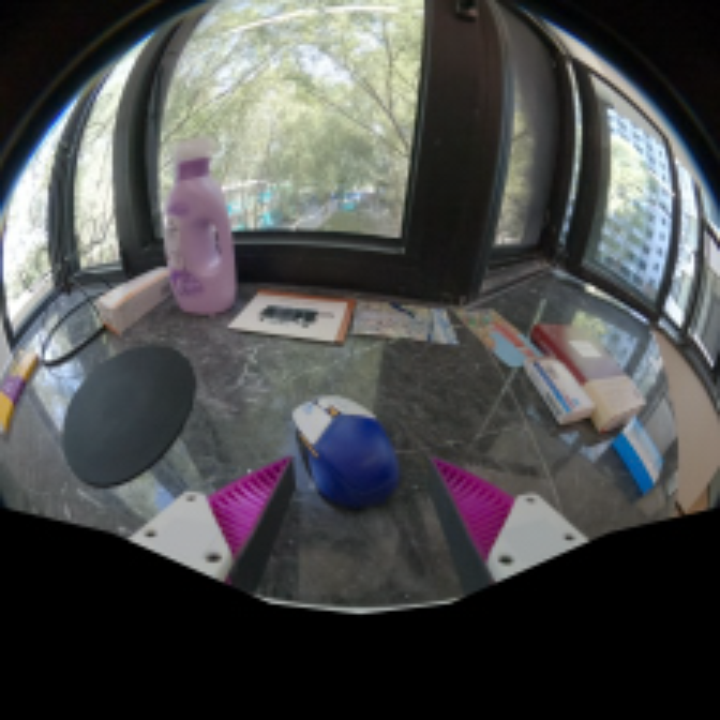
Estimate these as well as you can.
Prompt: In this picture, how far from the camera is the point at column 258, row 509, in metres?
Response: I'd estimate 0.094 metres.

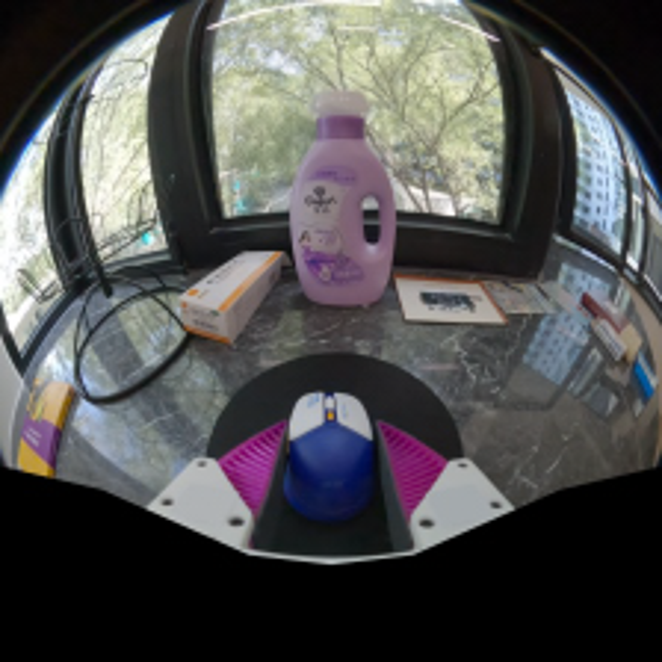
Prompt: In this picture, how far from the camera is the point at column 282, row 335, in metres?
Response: I'd estimate 0.306 metres.

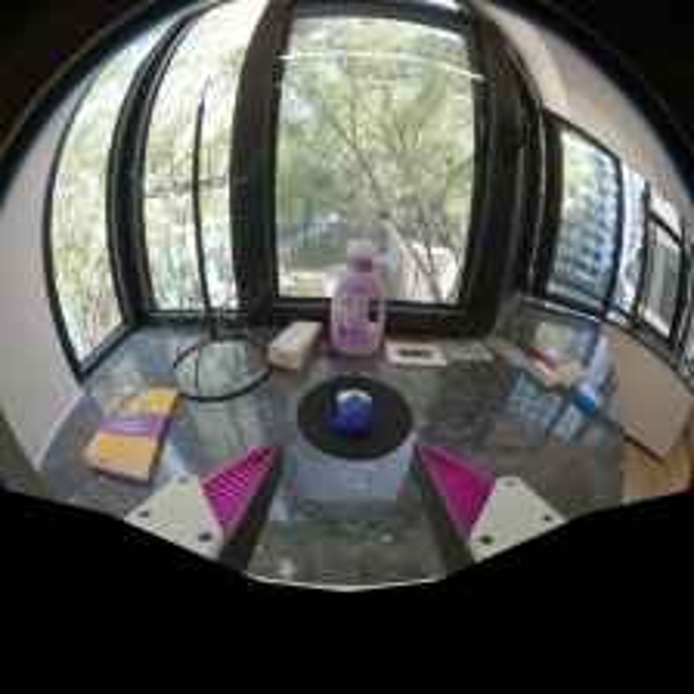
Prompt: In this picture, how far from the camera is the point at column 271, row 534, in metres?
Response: I'd estimate 0.284 metres.

